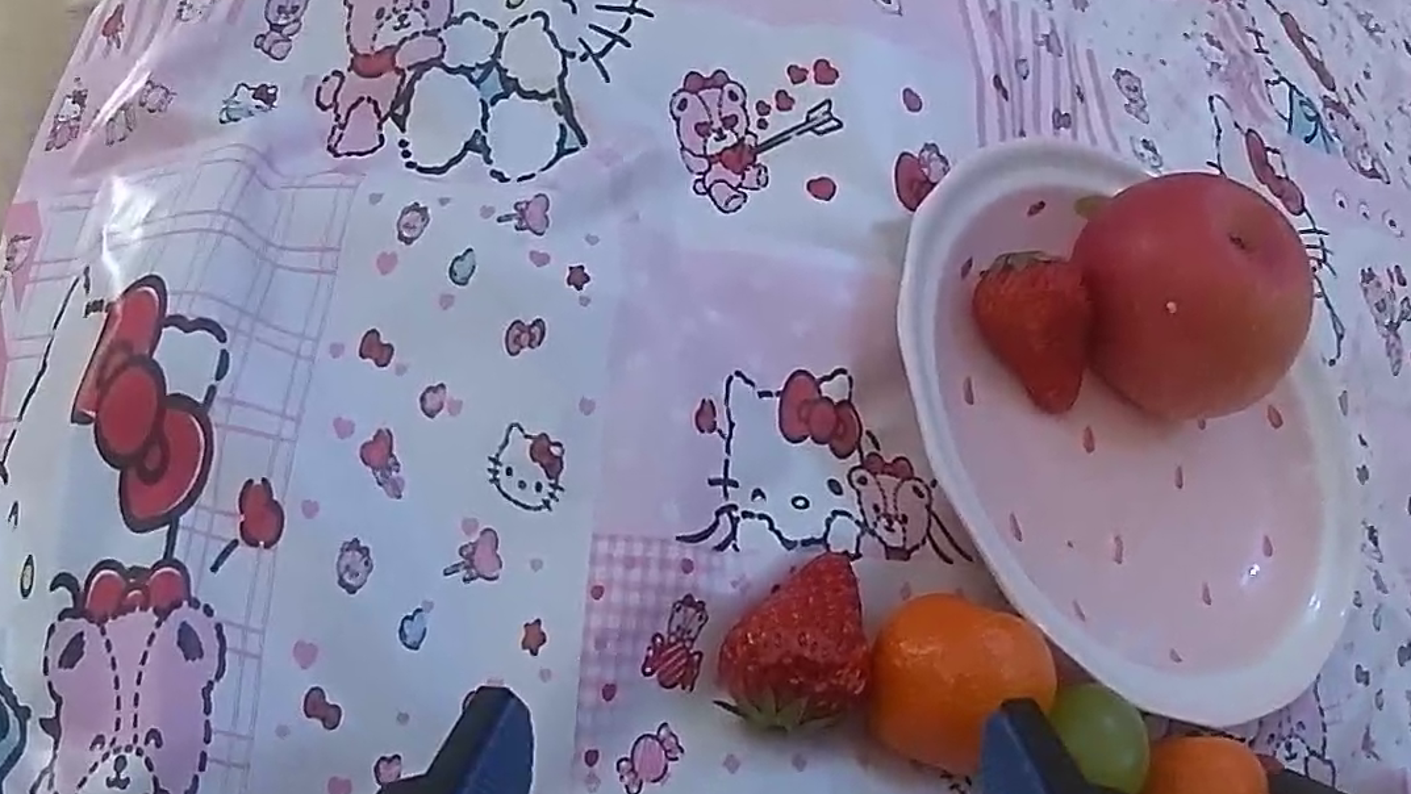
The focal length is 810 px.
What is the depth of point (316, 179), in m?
0.173
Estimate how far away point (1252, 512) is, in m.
0.253
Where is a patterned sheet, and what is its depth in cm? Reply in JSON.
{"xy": [437, 324], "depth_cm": 17.4}
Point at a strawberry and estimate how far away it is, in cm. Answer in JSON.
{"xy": [796, 656], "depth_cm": 16.5}
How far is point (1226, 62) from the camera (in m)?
0.323
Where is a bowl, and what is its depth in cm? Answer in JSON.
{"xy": [1190, 561], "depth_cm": 24.0}
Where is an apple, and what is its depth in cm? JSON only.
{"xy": [1197, 276], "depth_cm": 20.1}
